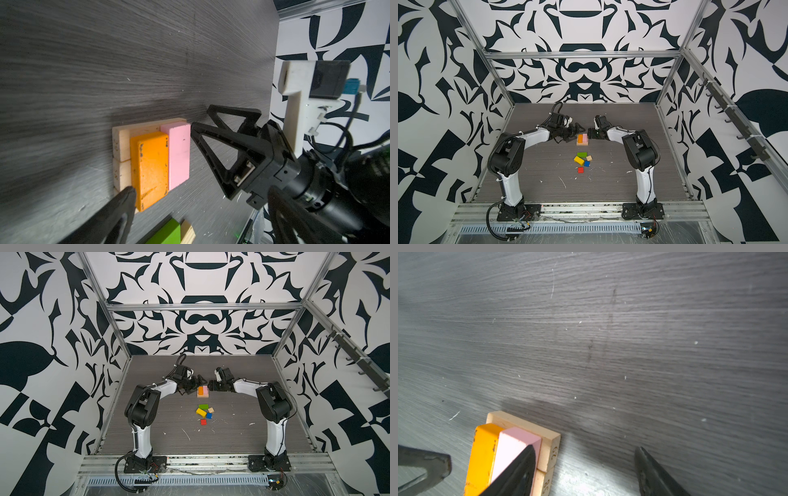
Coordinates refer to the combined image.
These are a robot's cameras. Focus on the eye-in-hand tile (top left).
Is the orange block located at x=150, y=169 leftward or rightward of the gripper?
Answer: left
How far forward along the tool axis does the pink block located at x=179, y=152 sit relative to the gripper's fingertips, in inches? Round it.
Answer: 2 inches
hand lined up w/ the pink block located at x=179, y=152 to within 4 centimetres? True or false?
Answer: true
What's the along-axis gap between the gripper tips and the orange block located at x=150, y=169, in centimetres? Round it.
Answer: 2 centimetres
